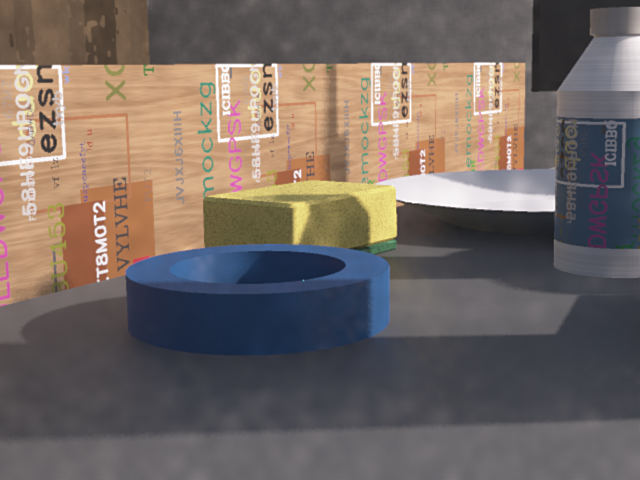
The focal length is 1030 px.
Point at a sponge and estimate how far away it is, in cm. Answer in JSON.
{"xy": [304, 216], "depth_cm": 54.2}
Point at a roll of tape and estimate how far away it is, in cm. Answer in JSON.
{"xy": [257, 307], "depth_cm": 38.9}
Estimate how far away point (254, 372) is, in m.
0.37
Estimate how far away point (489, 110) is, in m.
1.83
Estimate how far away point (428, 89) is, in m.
1.62
